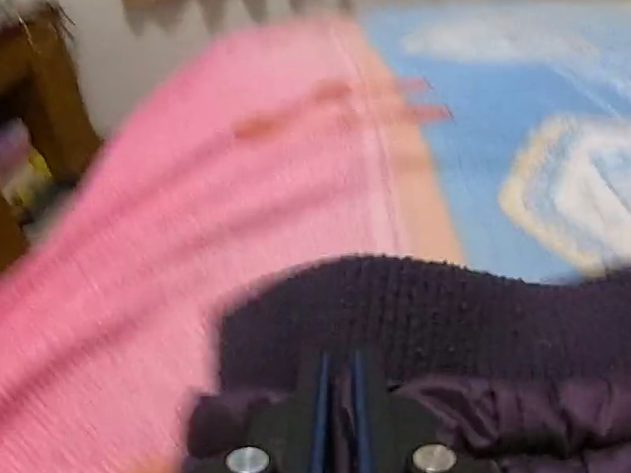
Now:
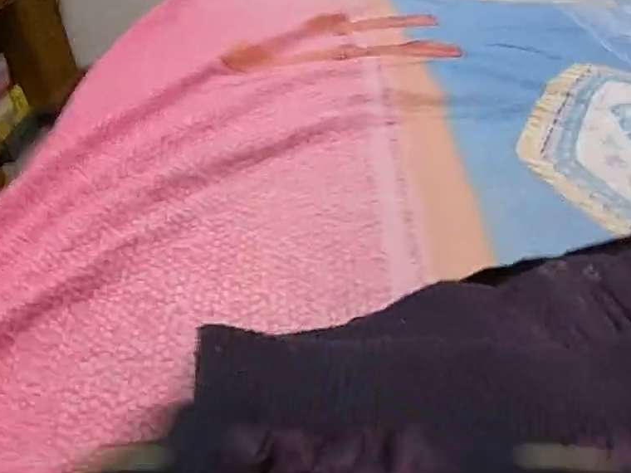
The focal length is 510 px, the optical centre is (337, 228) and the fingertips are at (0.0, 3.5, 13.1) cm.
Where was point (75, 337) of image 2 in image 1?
[111, 374]
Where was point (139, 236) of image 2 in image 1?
[165, 289]
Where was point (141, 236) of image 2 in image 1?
[168, 289]
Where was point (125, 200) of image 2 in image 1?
[151, 258]
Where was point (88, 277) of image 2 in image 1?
[121, 324]
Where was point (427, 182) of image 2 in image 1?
[419, 236]
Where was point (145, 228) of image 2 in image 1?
[171, 282]
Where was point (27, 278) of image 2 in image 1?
[67, 324]
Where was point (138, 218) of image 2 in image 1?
[164, 274]
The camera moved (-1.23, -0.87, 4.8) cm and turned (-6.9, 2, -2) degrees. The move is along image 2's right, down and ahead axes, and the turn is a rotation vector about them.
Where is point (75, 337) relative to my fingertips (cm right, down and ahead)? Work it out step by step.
Same point in image 1: (111, 374)
Lens distortion: too large to triangulate
Depth by eye ≈ 26.2 cm
Right of the camera ≈ -15.1 cm
Down from the camera ≈ 6.3 cm
From the fingertips = (right, down, depth) - fingertips = (-15.1, 6.3, 26.2) - (0.0, 3.5, 13.1) = (-15.1, 2.8, 13.1) cm
Between the fingers? no
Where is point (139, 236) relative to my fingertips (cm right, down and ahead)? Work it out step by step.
Same point in image 1: (165, 289)
Lens distortion: too large to triangulate
Depth by eye ≈ 32.1 cm
Right of the camera ≈ -13.2 cm
Down from the camera ≈ 0.6 cm
From the fingertips = (right, down, depth) - fingertips = (-13.2, 0.6, 32.1) - (0.0, 3.5, 13.1) = (-13.2, -2.9, 19.0) cm
Between the fingers? no
